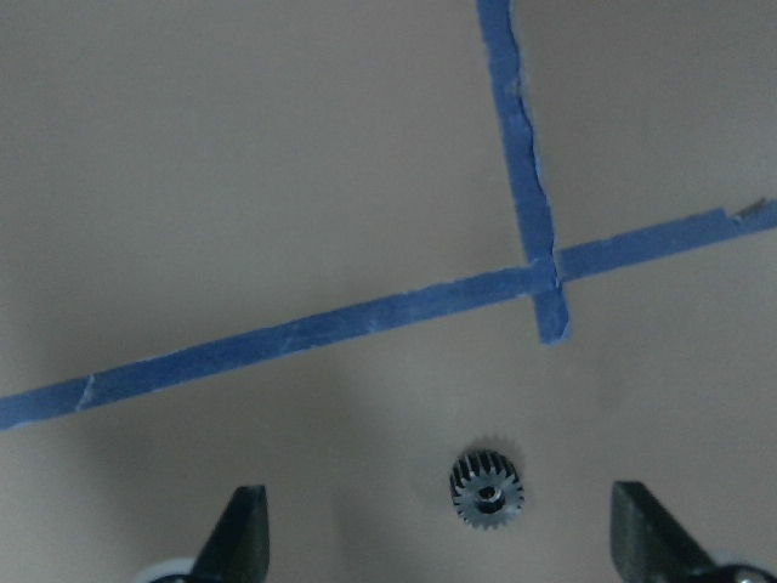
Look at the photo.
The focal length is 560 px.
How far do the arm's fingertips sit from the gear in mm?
Around 26 millimetres
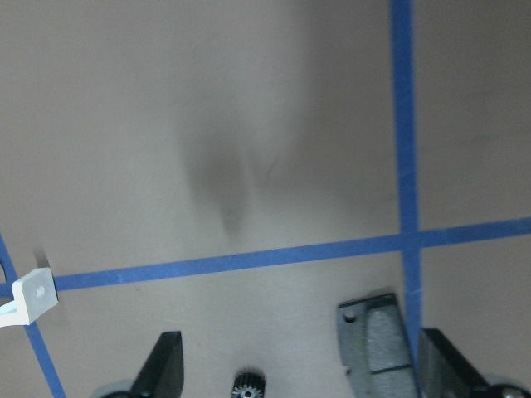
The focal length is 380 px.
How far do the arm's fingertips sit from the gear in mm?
Around 104 millimetres
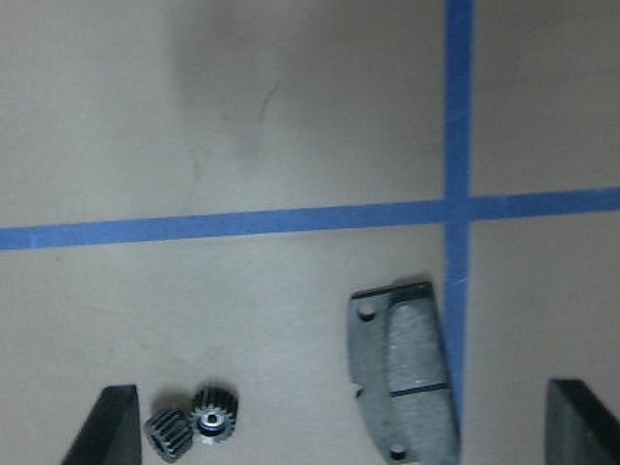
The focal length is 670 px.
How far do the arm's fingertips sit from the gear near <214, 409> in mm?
Around 145 millimetres
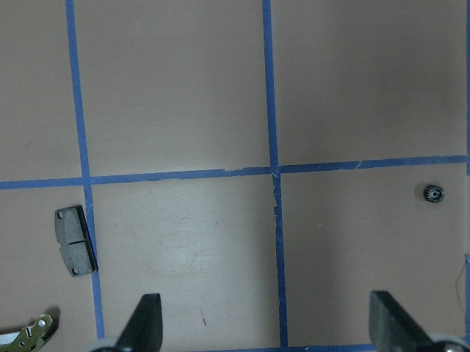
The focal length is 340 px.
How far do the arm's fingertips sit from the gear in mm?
Around 352 millimetres
